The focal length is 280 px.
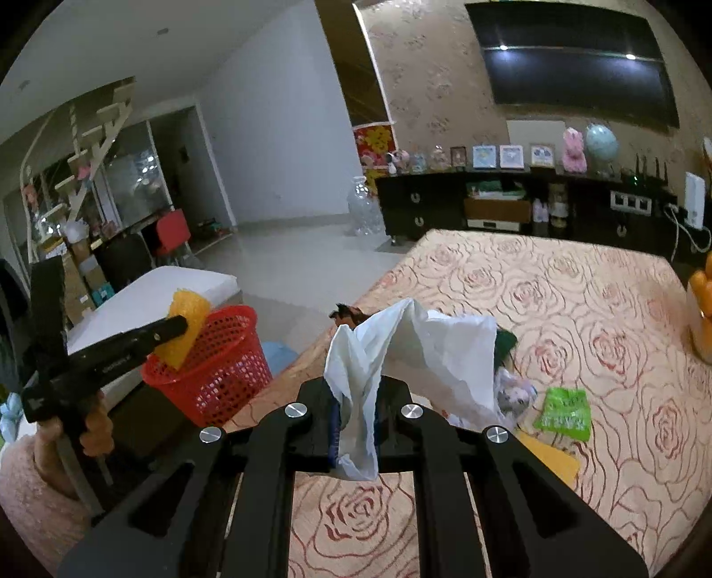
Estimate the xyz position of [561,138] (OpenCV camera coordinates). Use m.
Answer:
(1.174, -0.860, 1.058)

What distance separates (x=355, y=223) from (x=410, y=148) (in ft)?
2.302

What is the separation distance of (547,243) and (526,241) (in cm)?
5.1

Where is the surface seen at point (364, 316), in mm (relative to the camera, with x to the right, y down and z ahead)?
(10, 35, 343)

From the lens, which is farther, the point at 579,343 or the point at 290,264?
the point at 290,264

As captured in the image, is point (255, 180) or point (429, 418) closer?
point (429, 418)

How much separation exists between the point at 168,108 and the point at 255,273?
297.5 cm

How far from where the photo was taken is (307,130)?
6.961 feet

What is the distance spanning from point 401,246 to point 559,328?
4.615 feet

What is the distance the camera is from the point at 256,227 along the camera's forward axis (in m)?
3.359

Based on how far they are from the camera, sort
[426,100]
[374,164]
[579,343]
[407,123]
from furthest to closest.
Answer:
[374,164] → [407,123] → [426,100] → [579,343]

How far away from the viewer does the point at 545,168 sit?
0.969 meters

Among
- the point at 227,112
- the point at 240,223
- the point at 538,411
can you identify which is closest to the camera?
the point at 538,411

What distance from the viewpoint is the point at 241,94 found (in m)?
2.280

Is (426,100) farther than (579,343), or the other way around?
(426,100)

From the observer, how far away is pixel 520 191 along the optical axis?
1.153 metres

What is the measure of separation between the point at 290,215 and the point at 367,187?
123.2cm

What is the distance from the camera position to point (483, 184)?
1248 millimetres

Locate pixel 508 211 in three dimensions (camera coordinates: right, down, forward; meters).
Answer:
(0.775, -0.396, 1.207)

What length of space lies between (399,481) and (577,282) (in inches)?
16.51

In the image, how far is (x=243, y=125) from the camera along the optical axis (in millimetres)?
2537

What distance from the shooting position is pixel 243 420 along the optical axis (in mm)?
290

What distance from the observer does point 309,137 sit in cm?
215.2
